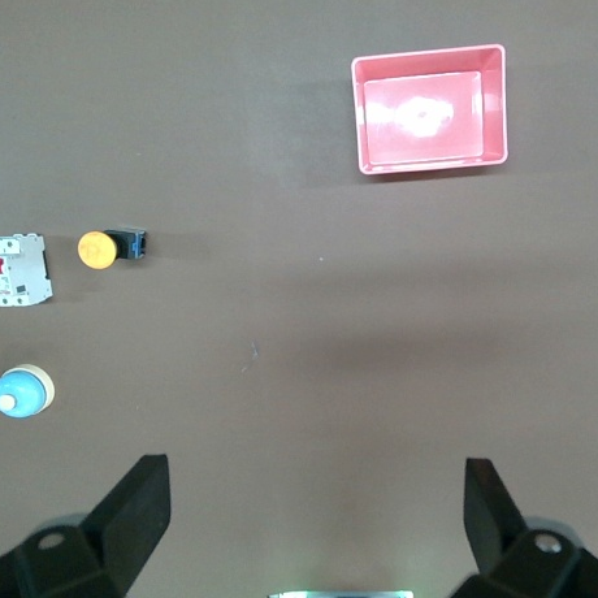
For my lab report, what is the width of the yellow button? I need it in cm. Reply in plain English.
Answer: Somewhere near 3.9 centimeters.
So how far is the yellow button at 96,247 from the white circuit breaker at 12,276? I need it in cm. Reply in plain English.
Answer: 11.7 centimeters
